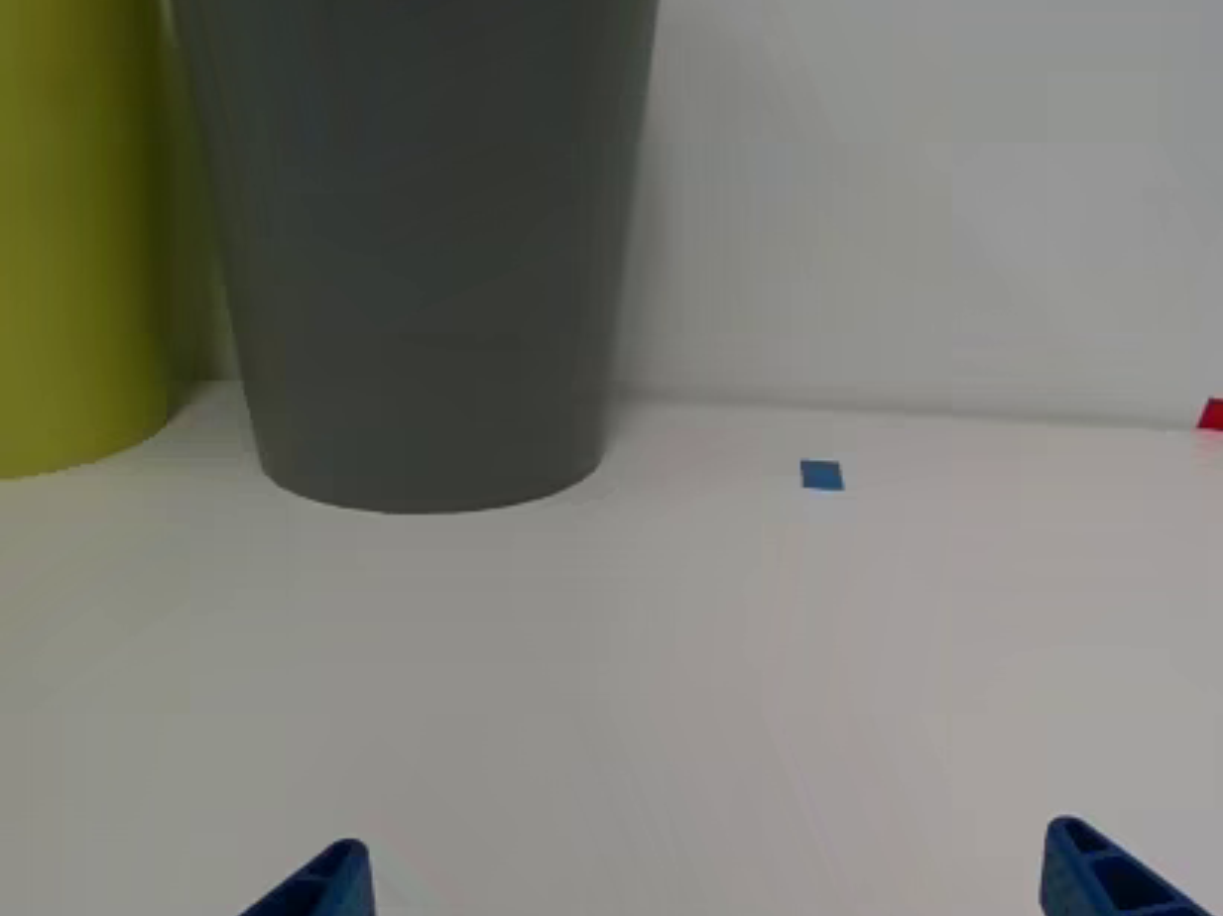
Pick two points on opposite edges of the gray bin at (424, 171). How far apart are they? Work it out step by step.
True size ≈ 16.3 cm
Edge pixels: (213, 178), (627, 228)
Size in pixels = √((627 − 213)² + (228 − 178)²) = 417 px
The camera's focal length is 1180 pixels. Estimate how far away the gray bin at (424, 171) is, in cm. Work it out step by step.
Distance from the camera = focal length × true size ÷ size in pixels = 1180 × 16.3 ÷ 417 = 46.1 cm
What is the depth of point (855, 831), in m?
0.306
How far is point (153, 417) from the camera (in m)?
0.553
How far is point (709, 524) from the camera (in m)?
0.493
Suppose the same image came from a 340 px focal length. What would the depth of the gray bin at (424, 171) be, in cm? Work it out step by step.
Distance from the camera = focal length × true size ÷ size in pixels = 340 × 16.3 ÷ 417 = 13.3 cm
